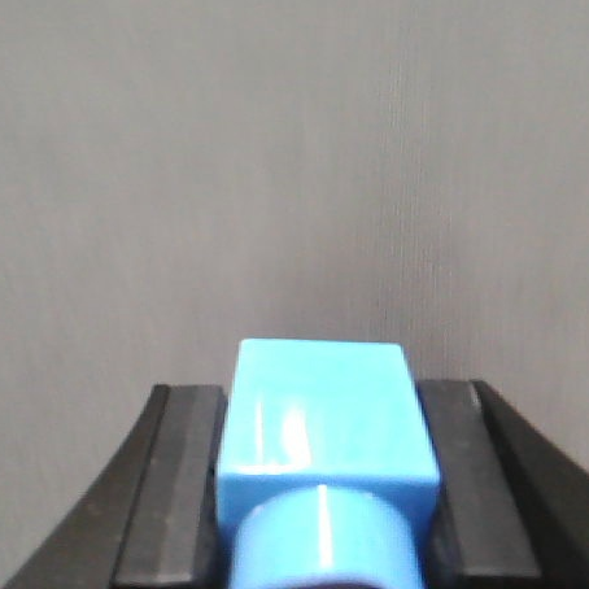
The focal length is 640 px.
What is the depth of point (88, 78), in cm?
41.8
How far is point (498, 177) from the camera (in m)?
0.363
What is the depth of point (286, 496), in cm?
8.3
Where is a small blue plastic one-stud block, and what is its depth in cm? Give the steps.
Pixel: (330, 478)
Opposite edges: (218, 464), (436, 464)
Size in the image = 436 - 218 = 218 px
True size ≈ 2.9 cm
Depth = focal length · true size / size in the image = 640 · 2.9 / 218 = 8.5 cm
